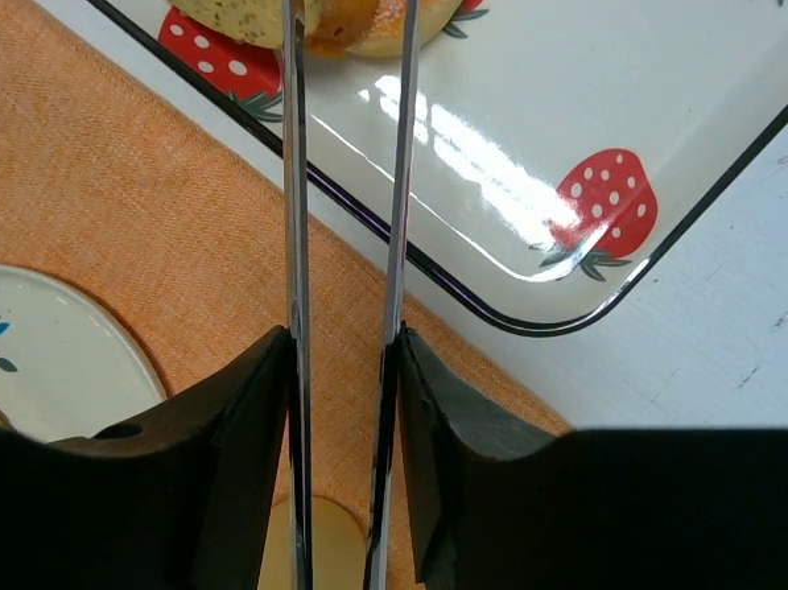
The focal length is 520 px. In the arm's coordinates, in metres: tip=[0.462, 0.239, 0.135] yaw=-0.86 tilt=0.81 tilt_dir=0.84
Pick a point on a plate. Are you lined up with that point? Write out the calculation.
Plate: at (56, 364)
Spot straight below the gripper: (381, 298)
Error right in the picture ≈ -0.180 m
Error up in the picture ≈ -0.042 m
Picture right, in the arm's axes = (cos(yaw), sin(yaw)) = (cos(-0.86), sin(-0.86)) = (0.652, -0.758)
Picture up, in the arm's axes = (-sin(yaw), cos(yaw)) = (0.758, 0.652)
Move = error right × picture right + error up × picture up = -0.180 × (0.652, -0.758) + (-0.042) × (0.758, 0.652) = (-0.149, 0.109) m
New position = tip + move = (0.462, 0.239) + (-0.149, 0.109) = (0.313, 0.348) m
Length of the move = √((-0.149)² + 0.109²) = 0.185 m
Lined up (within 0.02 m)? 0.185 ≥ 0.02, so no
